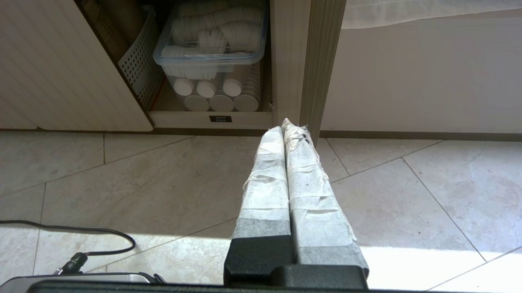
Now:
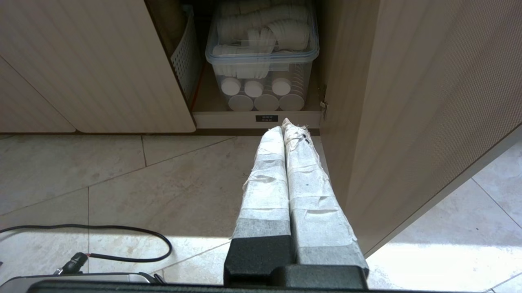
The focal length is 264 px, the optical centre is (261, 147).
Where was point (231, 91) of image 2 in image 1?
[184, 92]
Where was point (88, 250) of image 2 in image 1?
[37, 245]
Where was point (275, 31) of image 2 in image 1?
[226, 33]
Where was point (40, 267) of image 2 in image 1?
out of view
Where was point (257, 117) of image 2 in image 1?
[210, 117]
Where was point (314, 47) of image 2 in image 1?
[259, 49]
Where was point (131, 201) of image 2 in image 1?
[86, 197]
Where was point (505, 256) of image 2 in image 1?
[442, 260]
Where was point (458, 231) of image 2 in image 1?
[400, 234]
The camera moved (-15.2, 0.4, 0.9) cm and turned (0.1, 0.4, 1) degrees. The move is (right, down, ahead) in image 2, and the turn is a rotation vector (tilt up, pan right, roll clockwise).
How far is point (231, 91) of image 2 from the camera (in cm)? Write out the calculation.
Same point in image 1: (184, 92)
Lens distortion: small
Without the rotation = (184, 92) rotated by (-0.1, -0.4, -1) degrees = (181, 94)
Parallax in x = 181 − 231 = -50 px
Pixels from centre = 181 − 261 = -80 px
Depth = (focal length × move right − pixels from centre × move ahead) ÷ parallax = (264 × (-15.2) − (-80) × 0.9) ÷ (-50) = (-4012.8 − (-72)) ÷ (-50) = -3940.8 ÷ (-50) = 78.8 cm
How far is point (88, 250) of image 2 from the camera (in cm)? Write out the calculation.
Same point in image 1: (37, 245)
Lens distortion: small
Without the rotation = (37, 245) rotated by (-0.1, -0.4, -1) degrees = (35, 250)
Parallax in x = 35 − 88 = -53 px
Pixels from centre = 35 − 261 = -226 px
Depth = (focal length × move right − pixels from centre × move ahead) ÷ parallax = (264 × (-15.2) − (-226) × 0.9) ÷ (-53) = (-4012.8 − (-203.4)) ÷ (-53) = -3809.4 ÷ (-53) = 71.9 cm
